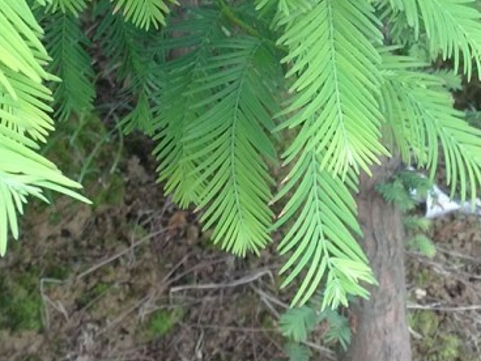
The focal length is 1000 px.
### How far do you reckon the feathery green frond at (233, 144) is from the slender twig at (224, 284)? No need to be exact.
449 mm

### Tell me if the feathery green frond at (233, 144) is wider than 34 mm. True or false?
true

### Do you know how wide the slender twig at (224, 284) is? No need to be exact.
6 mm

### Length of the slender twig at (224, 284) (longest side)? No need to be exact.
119 mm

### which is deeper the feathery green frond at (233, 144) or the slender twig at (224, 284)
the slender twig

